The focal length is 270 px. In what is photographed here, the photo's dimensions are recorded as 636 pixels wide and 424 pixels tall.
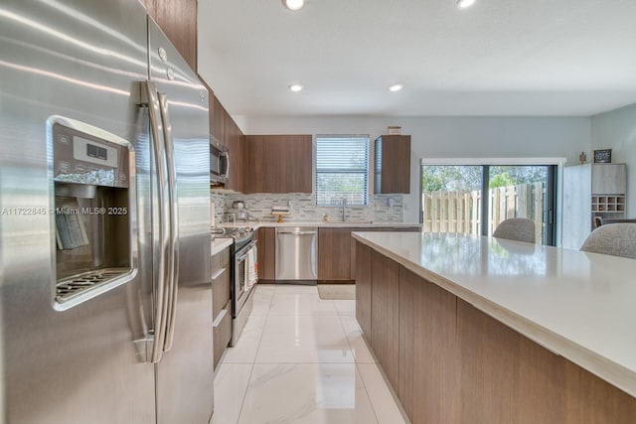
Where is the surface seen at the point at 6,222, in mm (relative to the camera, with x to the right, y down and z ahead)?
(-488, 17, 430)

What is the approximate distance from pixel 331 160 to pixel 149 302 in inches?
161

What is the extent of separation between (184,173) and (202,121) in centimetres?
35

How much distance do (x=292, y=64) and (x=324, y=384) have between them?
9.49 ft

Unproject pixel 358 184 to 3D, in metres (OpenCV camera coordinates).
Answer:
(0.69, -0.48, 4.71)

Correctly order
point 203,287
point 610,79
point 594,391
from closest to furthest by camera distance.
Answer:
point 594,391
point 203,287
point 610,79

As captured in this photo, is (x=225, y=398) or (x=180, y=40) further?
(x=225, y=398)

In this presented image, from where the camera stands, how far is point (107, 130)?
66 centimetres

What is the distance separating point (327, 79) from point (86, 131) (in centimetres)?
302

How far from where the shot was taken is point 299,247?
159 inches

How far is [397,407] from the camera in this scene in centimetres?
158

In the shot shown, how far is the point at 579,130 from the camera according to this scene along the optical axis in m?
4.68

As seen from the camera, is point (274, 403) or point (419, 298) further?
point (274, 403)

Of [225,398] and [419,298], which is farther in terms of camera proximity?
[225,398]

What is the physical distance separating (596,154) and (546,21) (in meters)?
3.55

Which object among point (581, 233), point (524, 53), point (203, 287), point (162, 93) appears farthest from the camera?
point (581, 233)

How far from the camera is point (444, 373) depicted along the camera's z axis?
1059 mm

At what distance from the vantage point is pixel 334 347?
7.39ft

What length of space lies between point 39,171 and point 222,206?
13.2 ft

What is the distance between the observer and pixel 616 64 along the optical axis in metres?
2.88

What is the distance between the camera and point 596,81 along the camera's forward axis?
331cm

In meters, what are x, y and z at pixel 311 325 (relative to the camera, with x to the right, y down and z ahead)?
(-0.06, 1.10, 2.68)

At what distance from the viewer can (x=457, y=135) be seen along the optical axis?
4.67m
